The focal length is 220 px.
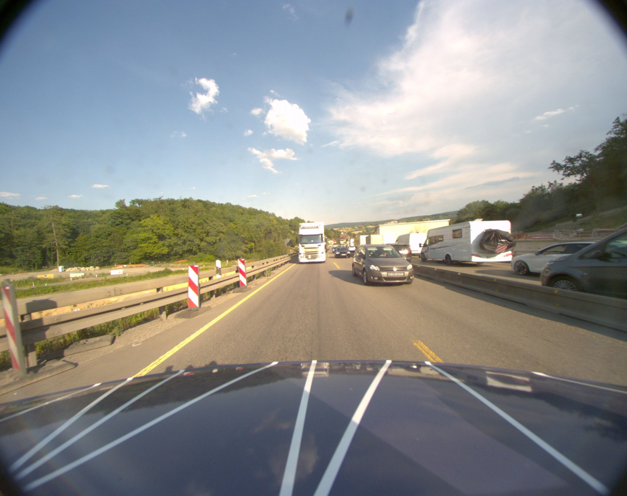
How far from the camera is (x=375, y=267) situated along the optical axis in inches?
341

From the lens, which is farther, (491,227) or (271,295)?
(491,227)

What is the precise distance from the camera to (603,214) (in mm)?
47060

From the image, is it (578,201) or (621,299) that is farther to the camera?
(578,201)

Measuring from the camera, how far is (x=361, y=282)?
29.7 ft

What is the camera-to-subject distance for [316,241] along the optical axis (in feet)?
66.8

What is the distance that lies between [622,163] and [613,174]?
233 inches

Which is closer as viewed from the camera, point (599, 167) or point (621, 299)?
point (621, 299)

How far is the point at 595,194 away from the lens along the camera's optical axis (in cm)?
5601

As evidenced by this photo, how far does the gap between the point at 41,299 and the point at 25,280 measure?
128 feet

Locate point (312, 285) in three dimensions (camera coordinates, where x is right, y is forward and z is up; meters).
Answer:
(-0.11, 9.53, -1.52)

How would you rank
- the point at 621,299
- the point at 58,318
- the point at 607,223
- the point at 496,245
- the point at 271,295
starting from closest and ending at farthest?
the point at 58,318
the point at 621,299
the point at 271,295
the point at 496,245
the point at 607,223

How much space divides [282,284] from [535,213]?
335 ft

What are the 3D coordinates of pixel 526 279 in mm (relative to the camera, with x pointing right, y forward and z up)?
(9020, 9353, -1209)

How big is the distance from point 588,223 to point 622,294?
70378 millimetres

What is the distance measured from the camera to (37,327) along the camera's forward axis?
11.6 feet

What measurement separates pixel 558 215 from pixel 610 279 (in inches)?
3851

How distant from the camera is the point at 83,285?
231ft

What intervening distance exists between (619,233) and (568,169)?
130 ft

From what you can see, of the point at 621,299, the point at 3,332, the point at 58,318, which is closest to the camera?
the point at 3,332

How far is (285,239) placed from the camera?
2687cm

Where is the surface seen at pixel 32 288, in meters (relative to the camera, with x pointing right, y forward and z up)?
(-80.38, 62.68, -10.74)

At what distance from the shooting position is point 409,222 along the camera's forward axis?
79696mm
